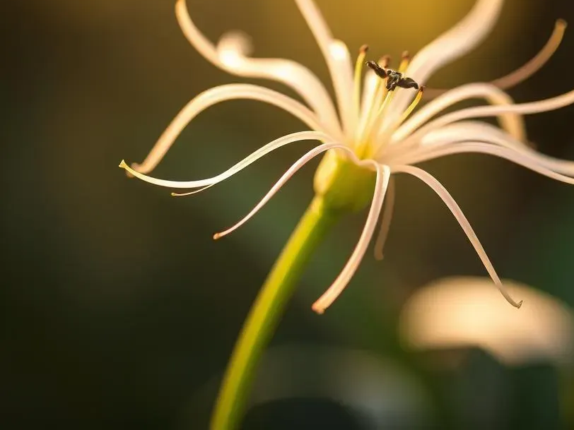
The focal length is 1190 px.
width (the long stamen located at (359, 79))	0.1 cm
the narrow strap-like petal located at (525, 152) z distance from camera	17.7 cm
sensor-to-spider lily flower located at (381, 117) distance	18.4 cm
